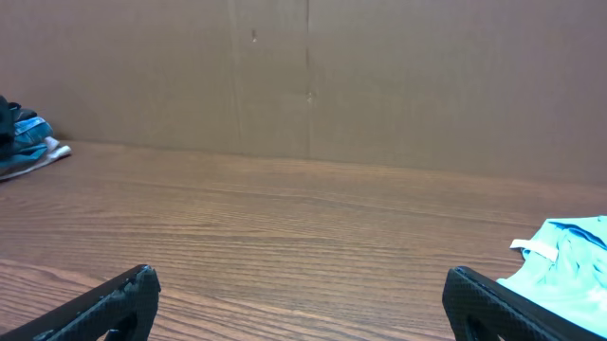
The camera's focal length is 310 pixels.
fingertips—the cloth at (563, 284) distance, in inches? Just the number.
14.9
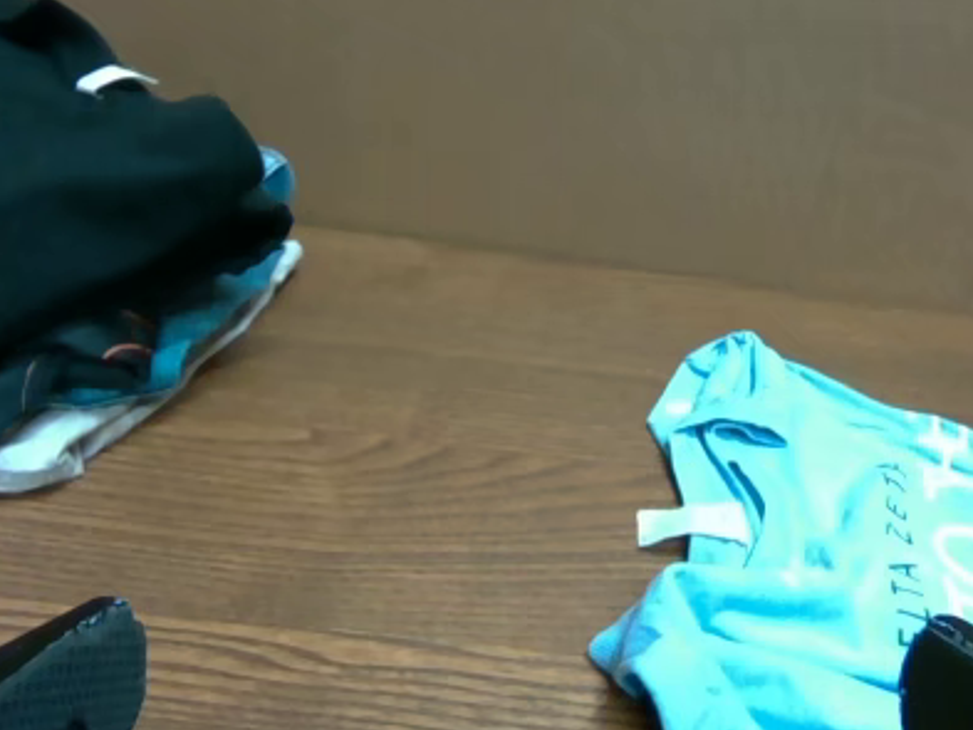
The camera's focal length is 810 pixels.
fingertips—the cloth at (914, 520) distance, in inches? Just the number.
14.1
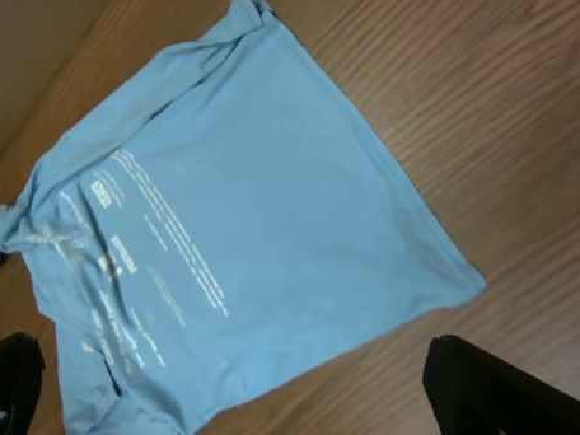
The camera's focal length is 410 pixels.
fingertips—the cloth at (220, 227) distance, in inches? Just the number.
15.7
